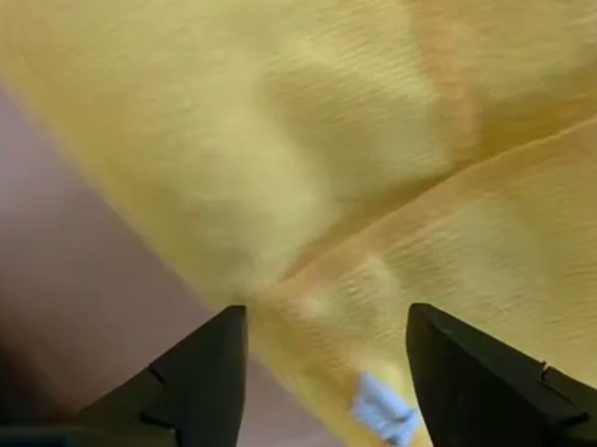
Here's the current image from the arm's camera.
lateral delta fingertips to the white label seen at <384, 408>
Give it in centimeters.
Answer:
Right: 2 centimeters.
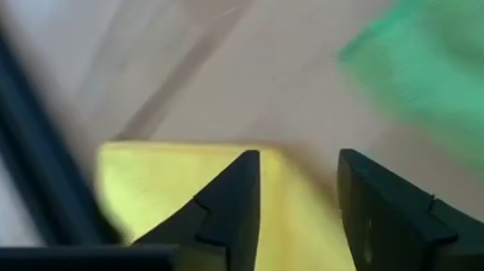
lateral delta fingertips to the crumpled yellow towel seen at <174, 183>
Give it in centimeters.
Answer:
Left: 6 centimeters.
